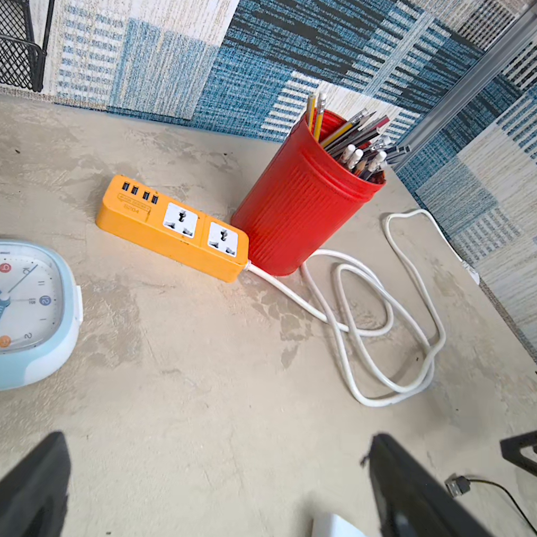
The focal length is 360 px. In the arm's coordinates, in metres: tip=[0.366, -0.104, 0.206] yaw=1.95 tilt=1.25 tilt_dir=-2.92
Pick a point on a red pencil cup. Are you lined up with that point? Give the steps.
Red pencil cup: at (305, 196)
Going straight down, the gripper lands at: (95, 534)
Offset right in the picture ≈ 0.127 m
Offset up in the picture ≈ 0.252 m
Picture right, in the arm's axes = (cos(yaw), sin(yaw)) = (cos(1.95), sin(1.95)) = (-0.370, 0.929)
Picture up, in the arm's axes = (-sin(yaw), cos(yaw)) = (-0.929, -0.370)
Move = offset right × picture right + offset up × picture up = 0.127 × (-0.370, 0.929) + 0.252 × (-0.929, -0.370) = (-0.281, 0.025) m
Goal = tip + move = (0.366, -0.104) + (-0.281, 0.025) = (0.085, -0.079) m
Distance to move = √((-0.281)² + 0.025²) = 0.282 m
Lined up (within 0.02 m)? 0.282 ≥ 0.02, so no
